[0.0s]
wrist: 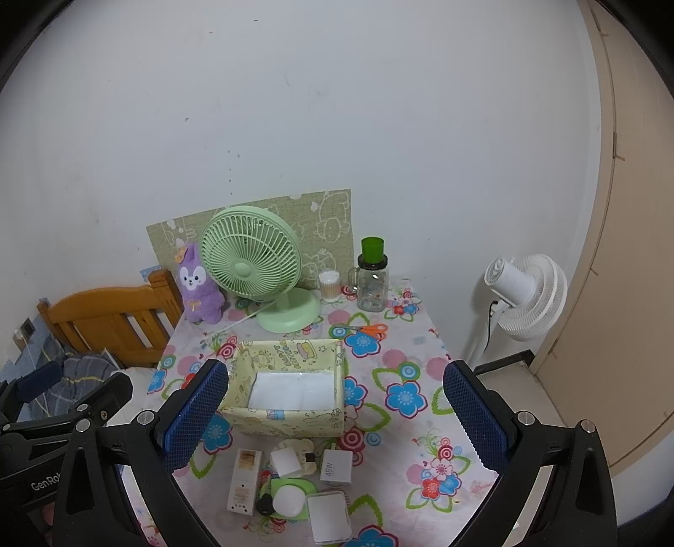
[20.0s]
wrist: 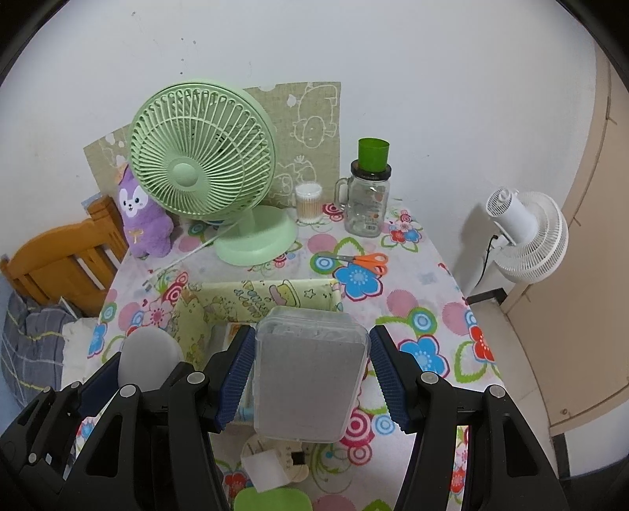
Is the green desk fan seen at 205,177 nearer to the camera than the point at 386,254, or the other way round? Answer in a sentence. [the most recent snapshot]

Depth-wise, of the point at 386,254 and the green desk fan seen at 205,177, the nearer is the green desk fan seen at 205,177.

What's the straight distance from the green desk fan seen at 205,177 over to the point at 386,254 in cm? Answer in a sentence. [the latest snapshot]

The actual distance between the green desk fan seen at 205,177 and the point at 386,254 is close to 33.7 centimetres.

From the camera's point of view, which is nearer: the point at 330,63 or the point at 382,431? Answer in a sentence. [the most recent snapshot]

From the camera's viewpoint, the closer of the point at 330,63 and the point at 382,431 is the point at 382,431.

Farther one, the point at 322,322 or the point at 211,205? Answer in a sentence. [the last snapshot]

Looking at the point at 322,322 and the point at 211,205, the one further back is the point at 211,205.

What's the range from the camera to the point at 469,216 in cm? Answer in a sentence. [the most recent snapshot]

Seen from the camera, the point at 469,216 lies at a depth of 66.6 centimetres.

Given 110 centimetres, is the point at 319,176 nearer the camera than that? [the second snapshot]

yep

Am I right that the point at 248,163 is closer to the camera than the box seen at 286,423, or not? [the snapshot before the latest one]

nope

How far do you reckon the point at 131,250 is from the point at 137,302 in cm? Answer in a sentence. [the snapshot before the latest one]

Going straight from the point at 131,250 to the point at 137,302 covers 18.2 centimetres.

